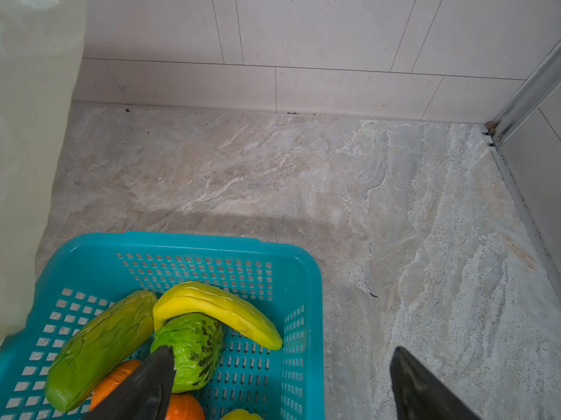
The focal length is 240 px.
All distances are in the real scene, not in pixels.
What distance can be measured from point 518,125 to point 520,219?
7.54 inches

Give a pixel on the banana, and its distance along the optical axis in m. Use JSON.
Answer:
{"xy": [213, 305], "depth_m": 0.248}

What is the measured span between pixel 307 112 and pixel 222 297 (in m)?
0.394

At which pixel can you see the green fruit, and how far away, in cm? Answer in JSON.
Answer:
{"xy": [195, 345], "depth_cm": 22.0}

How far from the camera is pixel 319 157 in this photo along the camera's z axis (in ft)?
1.389

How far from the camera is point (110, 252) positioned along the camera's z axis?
0.243m

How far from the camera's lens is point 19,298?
0.593 ft

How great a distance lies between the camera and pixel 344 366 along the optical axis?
26.2 cm

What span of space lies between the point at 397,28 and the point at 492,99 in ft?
0.794

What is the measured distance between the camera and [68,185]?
0.411m

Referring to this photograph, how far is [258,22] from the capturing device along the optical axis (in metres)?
0.385

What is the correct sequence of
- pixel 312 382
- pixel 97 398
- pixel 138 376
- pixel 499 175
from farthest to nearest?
pixel 499 175, pixel 97 398, pixel 312 382, pixel 138 376

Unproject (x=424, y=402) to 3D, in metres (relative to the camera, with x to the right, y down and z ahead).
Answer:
(0.045, 0.056, 0.070)

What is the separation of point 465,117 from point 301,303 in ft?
1.691

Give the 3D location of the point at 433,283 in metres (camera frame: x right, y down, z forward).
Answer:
(0.204, 0.092, 0.306)

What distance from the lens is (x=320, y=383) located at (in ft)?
0.565

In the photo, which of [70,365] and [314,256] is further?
[314,256]

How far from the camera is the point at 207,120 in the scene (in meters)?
0.480

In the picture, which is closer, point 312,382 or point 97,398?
point 312,382
